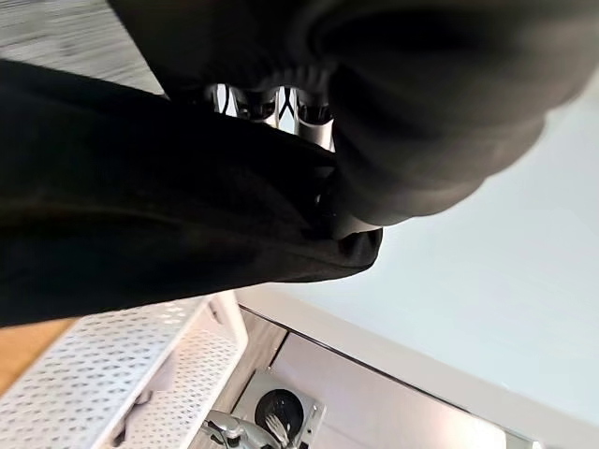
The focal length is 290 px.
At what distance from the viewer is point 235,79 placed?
0.361 feet

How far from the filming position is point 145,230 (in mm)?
117

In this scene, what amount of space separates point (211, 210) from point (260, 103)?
0.261 feet

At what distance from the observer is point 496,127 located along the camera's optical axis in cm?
7.7

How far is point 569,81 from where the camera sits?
7.3cm

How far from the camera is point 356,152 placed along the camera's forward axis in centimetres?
10.5

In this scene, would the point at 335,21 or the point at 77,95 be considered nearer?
the point at 335,21

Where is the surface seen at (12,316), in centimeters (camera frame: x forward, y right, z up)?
(10.9, -11.0, -2.8)

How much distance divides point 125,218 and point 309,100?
0.109m

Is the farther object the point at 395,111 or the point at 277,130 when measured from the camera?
the point at 277,130

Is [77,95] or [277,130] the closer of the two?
[77,95]

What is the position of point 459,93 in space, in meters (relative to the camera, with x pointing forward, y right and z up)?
(0.071, 0.037, 0.036)

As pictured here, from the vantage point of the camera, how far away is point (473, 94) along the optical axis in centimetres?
7.1

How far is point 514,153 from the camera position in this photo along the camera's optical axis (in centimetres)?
9.0

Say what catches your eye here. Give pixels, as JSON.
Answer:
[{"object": "black garment", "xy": [140, 225]}]

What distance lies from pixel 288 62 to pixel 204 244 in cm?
7.6

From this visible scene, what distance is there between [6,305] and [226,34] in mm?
123

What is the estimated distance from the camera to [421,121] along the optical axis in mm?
79
